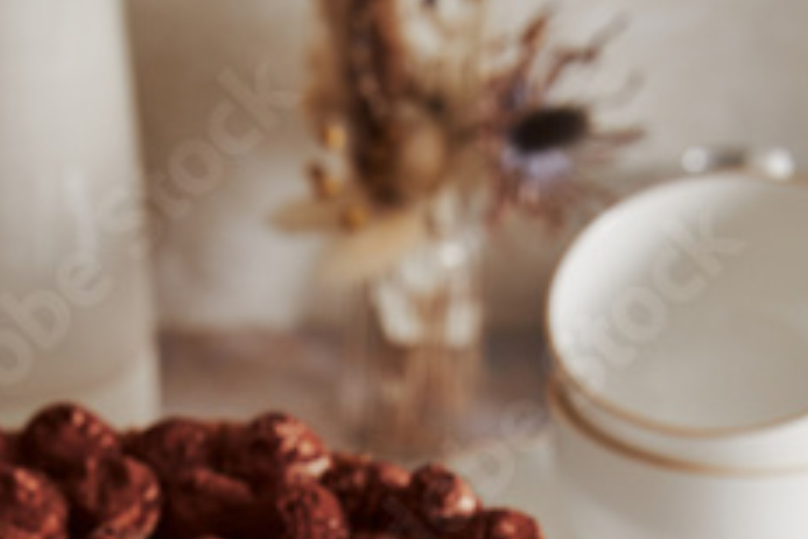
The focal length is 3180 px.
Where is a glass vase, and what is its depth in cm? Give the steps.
Pixel: (421, 341)
Edges: (390, 456), (456, 194)
Apparent size = sqrt((456 - 390)^2 + (456 - 194)^2) = 270 px
True size ≈ 10.5 cm
Distance = focal length * true size / apparent size = 3180 * 10.5 / 270 = 123.7 cm
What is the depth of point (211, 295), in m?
1.317
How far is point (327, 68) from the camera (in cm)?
117.8
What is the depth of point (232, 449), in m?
1.024
